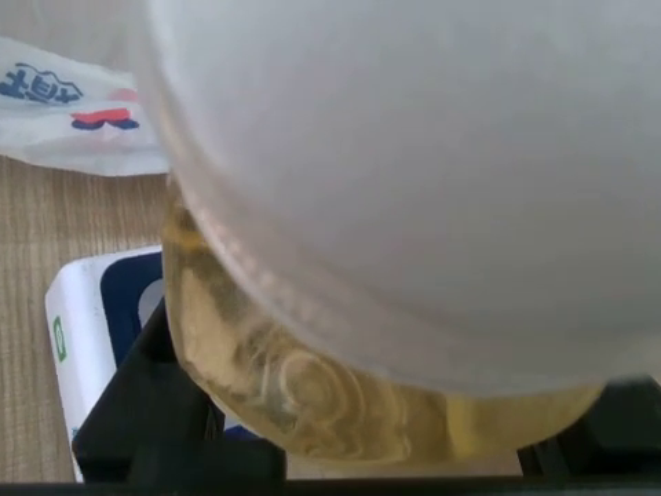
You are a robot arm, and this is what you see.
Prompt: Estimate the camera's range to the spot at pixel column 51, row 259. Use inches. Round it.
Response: 8 in

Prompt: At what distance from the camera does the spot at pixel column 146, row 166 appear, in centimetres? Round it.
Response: 23 cm

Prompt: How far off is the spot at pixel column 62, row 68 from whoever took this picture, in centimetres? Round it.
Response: 23 cm

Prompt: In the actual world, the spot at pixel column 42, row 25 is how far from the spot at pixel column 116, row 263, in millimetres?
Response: 165 mm

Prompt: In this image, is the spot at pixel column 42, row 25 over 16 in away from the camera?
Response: no

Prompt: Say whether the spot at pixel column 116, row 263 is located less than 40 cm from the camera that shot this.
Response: yes

